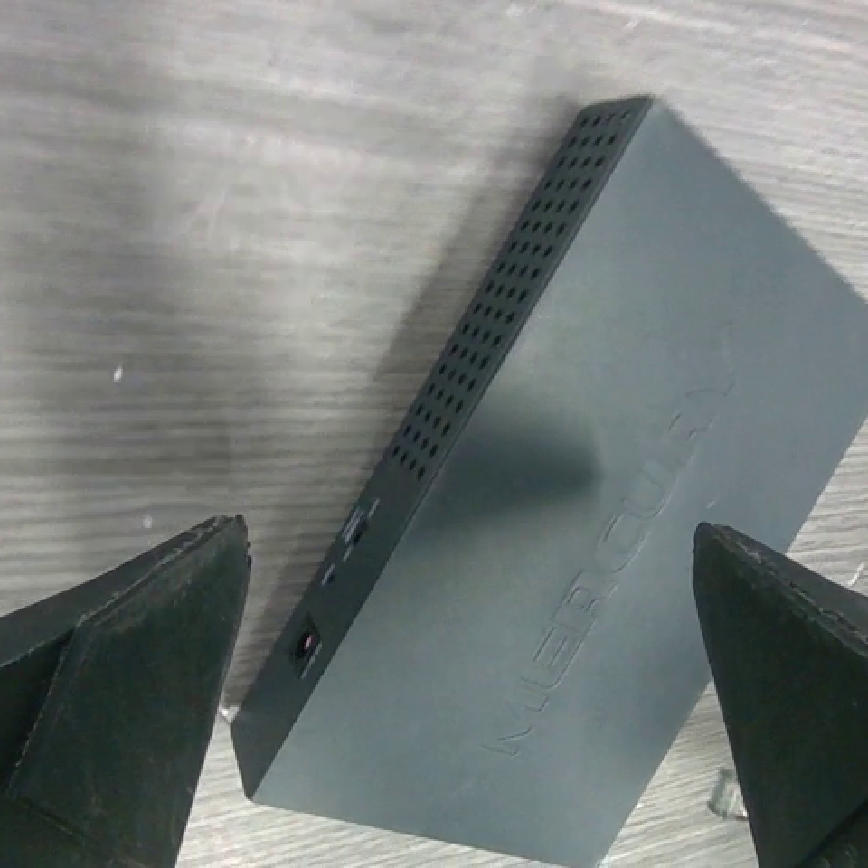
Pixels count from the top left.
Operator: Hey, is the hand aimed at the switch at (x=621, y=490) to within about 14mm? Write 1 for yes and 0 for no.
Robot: 0
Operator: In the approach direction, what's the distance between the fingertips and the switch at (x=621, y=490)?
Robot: 18mm from the fingertips.
